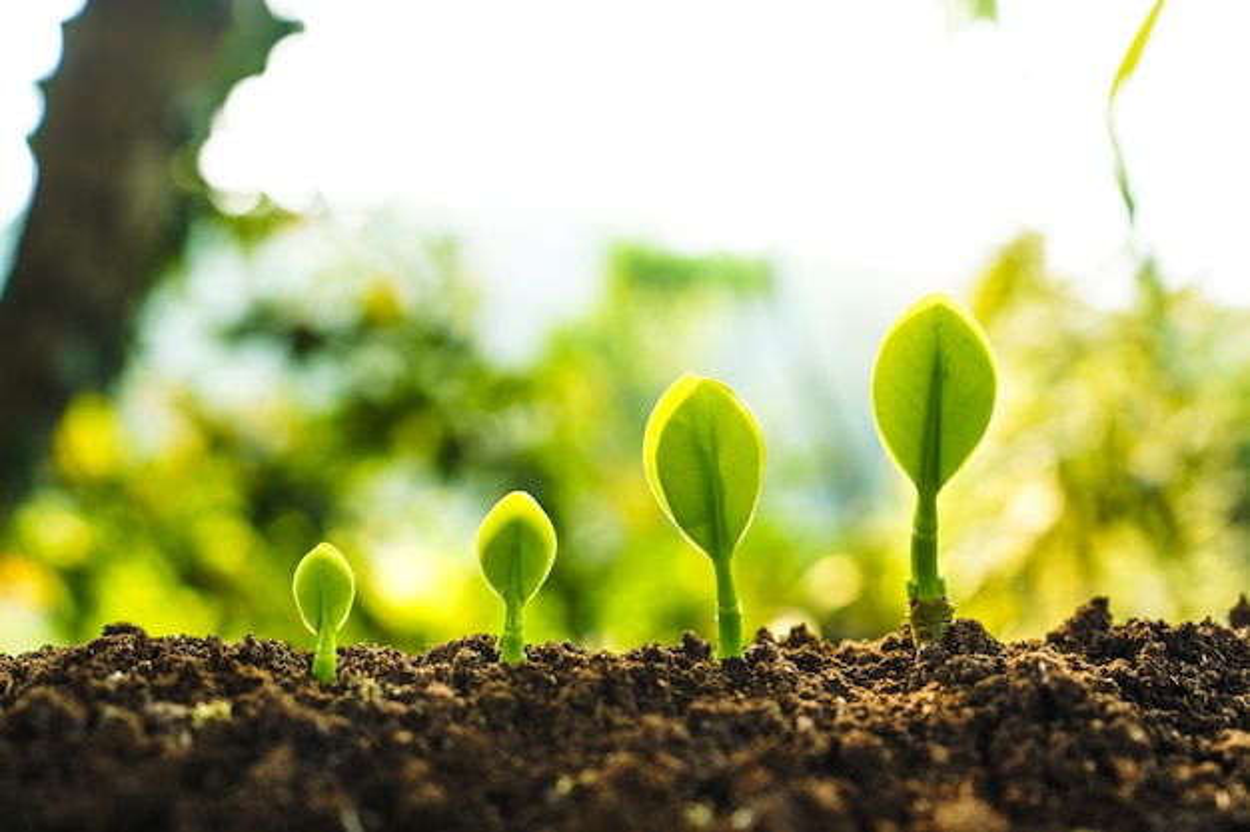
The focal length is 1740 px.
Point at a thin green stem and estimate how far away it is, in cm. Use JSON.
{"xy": [925, 551], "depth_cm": 39.9}
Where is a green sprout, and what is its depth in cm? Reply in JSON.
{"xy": [933, 429], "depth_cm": 39.5}
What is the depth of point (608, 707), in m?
0.369
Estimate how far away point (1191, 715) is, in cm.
38.5
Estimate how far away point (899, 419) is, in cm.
39.5
